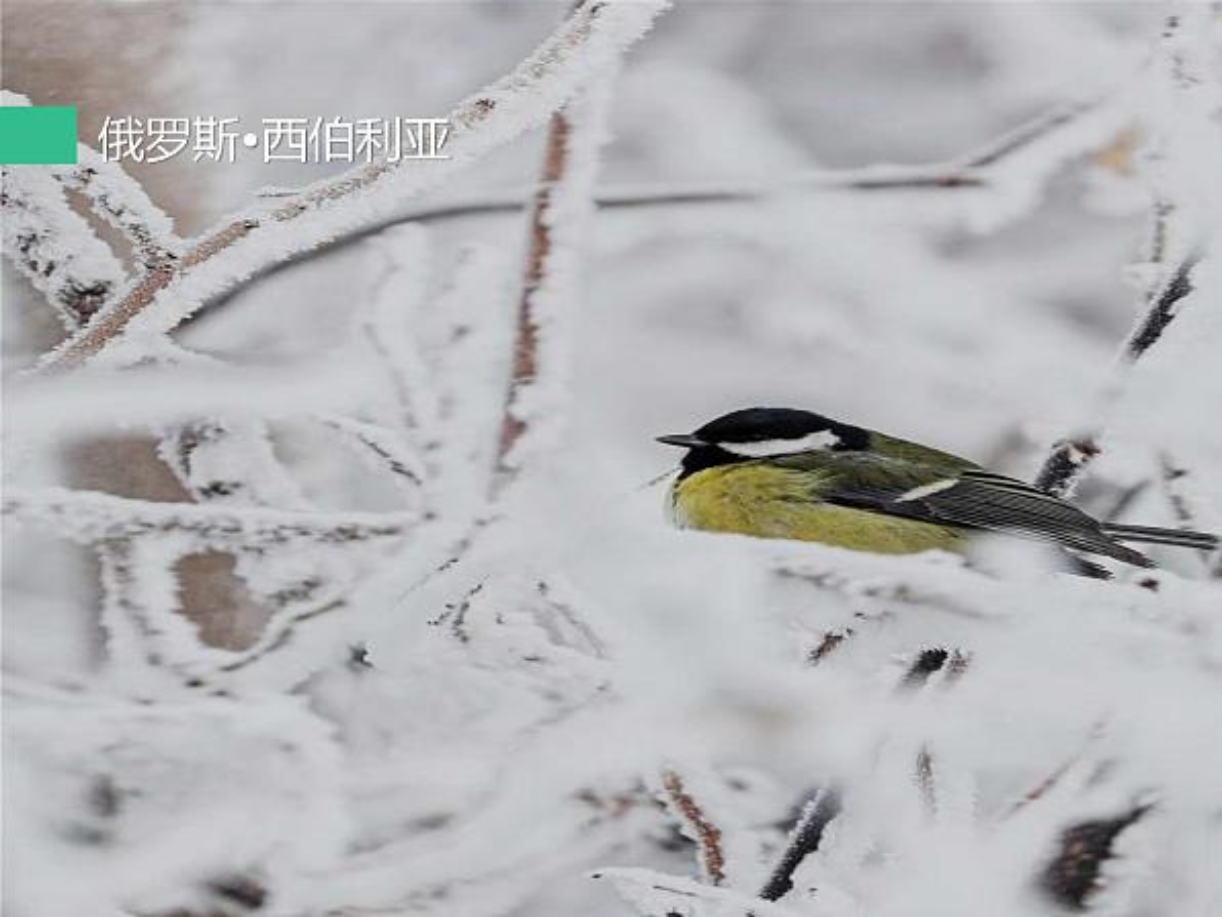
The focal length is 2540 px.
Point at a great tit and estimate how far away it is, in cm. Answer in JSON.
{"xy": [874, 491], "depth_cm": 60.4}
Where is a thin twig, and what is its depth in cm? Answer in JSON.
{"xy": [737, 193], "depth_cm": 62.4}
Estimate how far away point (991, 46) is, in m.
0.636
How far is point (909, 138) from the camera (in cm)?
63.4
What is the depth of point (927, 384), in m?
0.616
